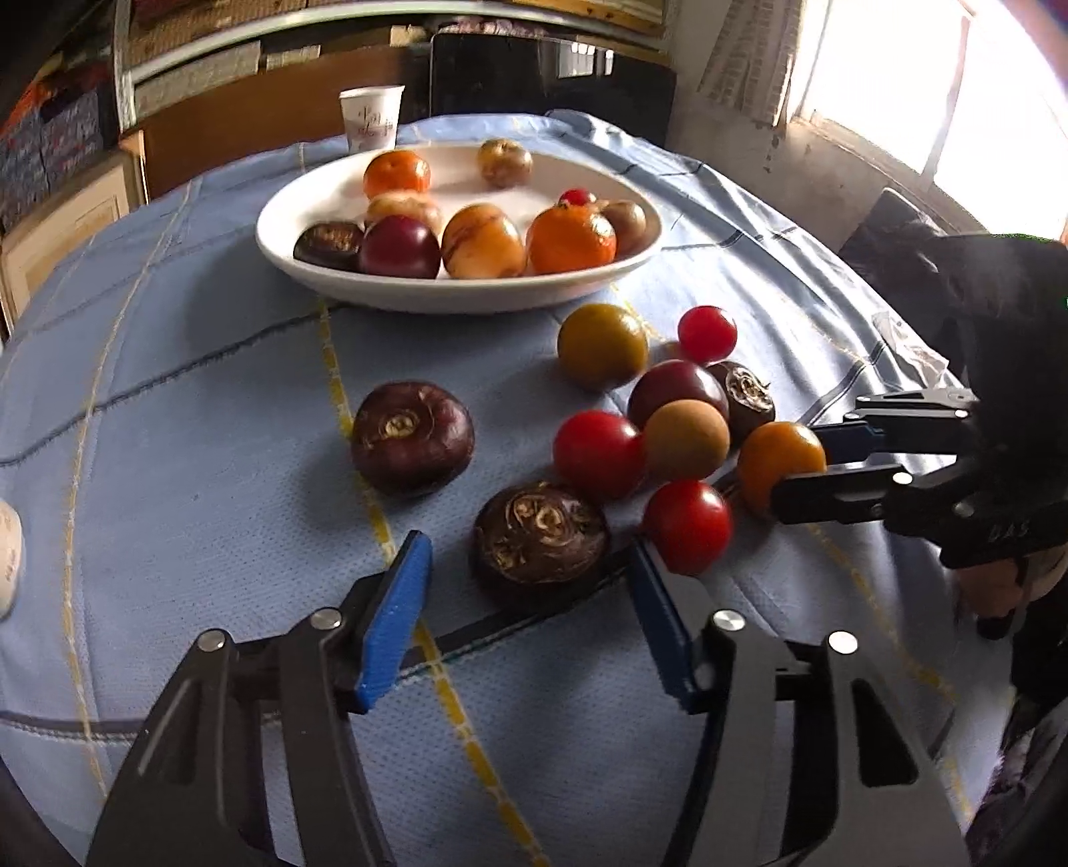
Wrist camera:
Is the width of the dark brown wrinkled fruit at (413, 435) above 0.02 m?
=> Yes.
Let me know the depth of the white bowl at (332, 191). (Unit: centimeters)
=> 23.9 cm.
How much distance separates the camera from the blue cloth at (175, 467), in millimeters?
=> 123 mm.
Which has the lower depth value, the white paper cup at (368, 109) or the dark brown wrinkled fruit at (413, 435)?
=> The dark brown wrinkled fruit.
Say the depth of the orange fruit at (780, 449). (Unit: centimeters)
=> 12.8 cm.
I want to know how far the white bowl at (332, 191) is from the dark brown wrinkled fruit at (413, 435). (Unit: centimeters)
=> 24.2 cm.
